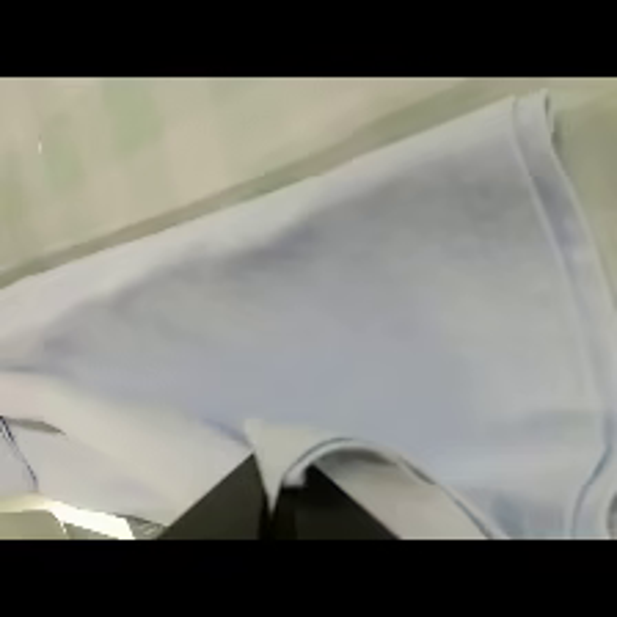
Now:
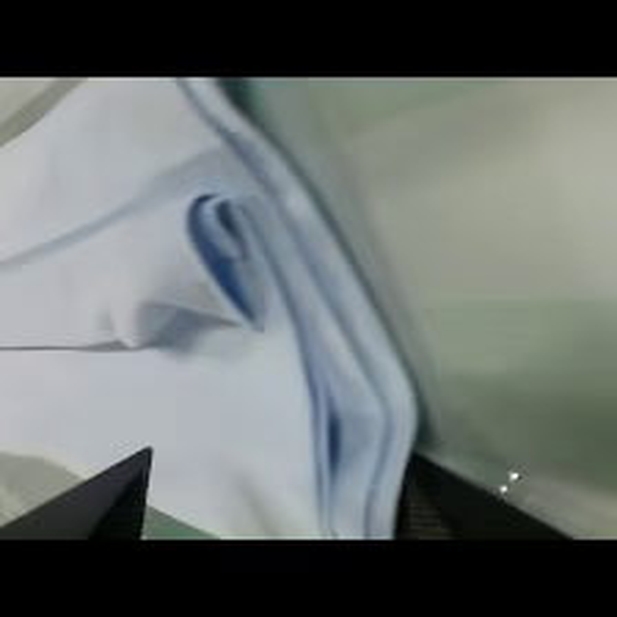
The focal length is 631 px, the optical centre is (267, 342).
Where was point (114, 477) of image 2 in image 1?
on the gripper
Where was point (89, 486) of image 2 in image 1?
on the gripper
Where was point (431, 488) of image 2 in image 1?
on the gripper
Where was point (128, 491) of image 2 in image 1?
on the gripper
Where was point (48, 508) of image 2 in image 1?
on the gripper
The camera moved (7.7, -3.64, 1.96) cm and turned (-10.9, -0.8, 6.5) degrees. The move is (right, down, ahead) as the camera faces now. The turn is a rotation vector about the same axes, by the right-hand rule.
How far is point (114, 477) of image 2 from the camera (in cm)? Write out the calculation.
Same point in image 1: it moves with the camera, so can't triangulate
Depth by eye ≈ 16.8 cm
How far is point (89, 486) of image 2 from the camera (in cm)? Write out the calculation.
Same point in image 1: it moves with the camera, so can't triangulate
Depth by eye ≈ 16.1 cm
